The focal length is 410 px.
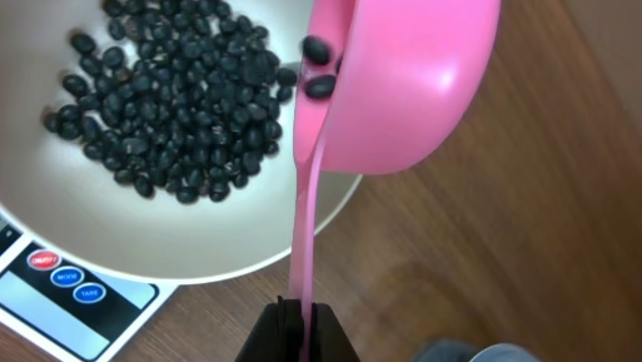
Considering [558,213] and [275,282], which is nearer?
[275,282]

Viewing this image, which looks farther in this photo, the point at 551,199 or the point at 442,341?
the point at 551,199

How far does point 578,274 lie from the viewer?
417 millimetres

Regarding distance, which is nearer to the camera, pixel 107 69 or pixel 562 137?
pixel 107 69

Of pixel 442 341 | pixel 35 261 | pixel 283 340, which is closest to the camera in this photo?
pixel 283 340

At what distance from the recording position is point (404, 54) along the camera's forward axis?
9.4 cm

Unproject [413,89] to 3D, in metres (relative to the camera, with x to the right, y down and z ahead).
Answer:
(0.022, -0.022, 0.097)

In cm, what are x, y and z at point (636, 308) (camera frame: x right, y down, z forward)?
(34.5, 14.0, 46.3)

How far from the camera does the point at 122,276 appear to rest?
141 millimetres

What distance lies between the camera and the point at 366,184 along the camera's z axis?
305 millimetres

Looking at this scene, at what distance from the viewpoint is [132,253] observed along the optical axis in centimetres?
15.8

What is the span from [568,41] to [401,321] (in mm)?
303

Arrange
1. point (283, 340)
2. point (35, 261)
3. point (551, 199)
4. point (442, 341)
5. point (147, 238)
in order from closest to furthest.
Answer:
point (283, 340)
point (147, 238)
point (35, 261)
point (442, 341)
point (551, 199)

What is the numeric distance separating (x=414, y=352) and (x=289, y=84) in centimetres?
23.9

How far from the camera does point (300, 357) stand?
81 mm

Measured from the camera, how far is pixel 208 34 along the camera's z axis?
0.210 meters

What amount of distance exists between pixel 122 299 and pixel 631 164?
0.499 metres

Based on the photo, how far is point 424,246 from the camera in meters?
0.332

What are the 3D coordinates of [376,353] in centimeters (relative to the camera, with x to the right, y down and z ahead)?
(4.2, 13.3, 31.8)

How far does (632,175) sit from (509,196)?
0.180 meters

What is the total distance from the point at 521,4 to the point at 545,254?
23.0 centimetres

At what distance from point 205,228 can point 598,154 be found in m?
0.405

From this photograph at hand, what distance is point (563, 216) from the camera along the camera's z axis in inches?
15.86
